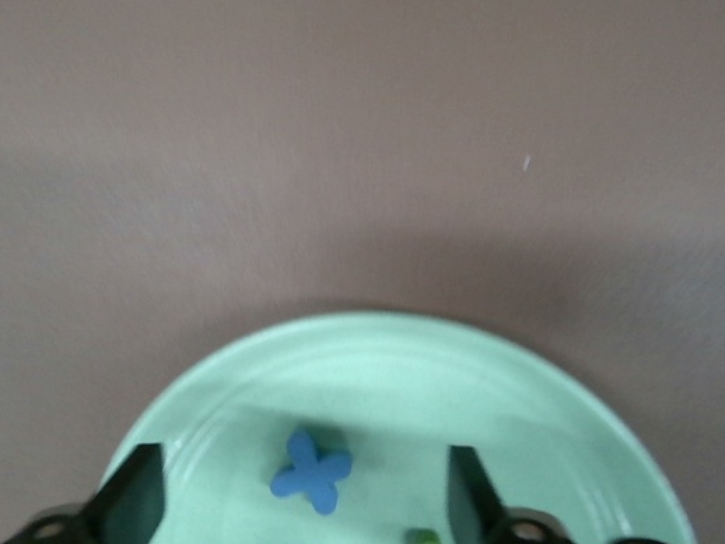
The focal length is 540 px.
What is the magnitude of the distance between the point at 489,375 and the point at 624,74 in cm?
11.2

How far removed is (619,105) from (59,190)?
20.6 centimetres

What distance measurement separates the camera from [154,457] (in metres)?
0.143

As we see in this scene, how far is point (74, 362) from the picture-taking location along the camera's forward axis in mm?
206

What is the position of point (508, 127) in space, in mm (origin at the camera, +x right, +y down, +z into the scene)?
(51, -50, 190)

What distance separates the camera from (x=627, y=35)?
186mm

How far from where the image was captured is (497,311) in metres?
0.193

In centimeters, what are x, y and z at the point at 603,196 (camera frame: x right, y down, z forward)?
(8.2, -2.6, 18.9)

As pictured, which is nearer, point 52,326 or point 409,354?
point 409,354

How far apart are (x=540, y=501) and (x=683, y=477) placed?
0.164 ft

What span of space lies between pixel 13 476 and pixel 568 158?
244 millimetres

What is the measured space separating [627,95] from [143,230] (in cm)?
17.9

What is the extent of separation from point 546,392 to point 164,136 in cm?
16.2

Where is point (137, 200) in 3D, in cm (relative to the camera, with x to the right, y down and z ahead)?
(-8.5, -2.7, 20.1)

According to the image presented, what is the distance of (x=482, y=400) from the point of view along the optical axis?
186mm

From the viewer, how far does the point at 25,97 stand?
0.203 m

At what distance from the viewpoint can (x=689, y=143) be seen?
0.611ft

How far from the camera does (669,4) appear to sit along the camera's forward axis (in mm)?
185

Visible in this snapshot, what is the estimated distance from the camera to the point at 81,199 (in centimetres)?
20.3
